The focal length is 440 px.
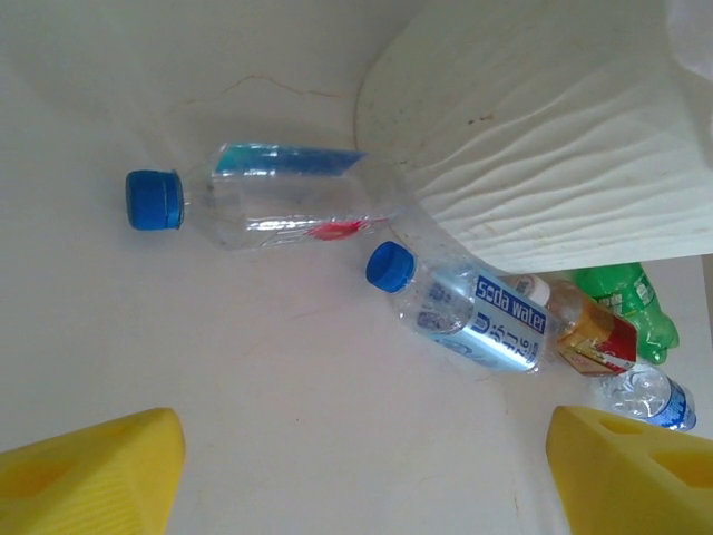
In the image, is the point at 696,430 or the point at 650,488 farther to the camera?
the point at 696,430

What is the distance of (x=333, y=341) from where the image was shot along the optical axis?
11.63 inches

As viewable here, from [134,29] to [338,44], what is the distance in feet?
0.49

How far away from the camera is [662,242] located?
22.0 centimetres

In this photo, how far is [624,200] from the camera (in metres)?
0.20

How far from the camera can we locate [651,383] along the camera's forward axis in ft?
1.33

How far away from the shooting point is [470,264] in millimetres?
304

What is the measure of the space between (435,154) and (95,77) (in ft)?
0.66

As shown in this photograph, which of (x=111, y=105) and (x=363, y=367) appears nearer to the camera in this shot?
(x=111, y=105)

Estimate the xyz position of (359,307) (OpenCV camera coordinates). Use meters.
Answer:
(0.002, 0.028, 0.311)

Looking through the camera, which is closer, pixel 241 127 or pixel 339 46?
pixel 241 127

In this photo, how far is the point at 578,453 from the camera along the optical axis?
82 millimetres

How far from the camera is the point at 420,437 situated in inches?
12.60

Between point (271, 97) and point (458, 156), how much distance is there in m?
0.14

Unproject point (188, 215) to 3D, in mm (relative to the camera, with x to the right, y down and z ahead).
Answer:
(-98, -30, 254)

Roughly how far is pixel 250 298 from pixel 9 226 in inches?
4.92

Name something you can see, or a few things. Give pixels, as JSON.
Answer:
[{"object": "blue-capped clear bottle", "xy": [262, 201]}]

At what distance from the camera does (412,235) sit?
325 mm
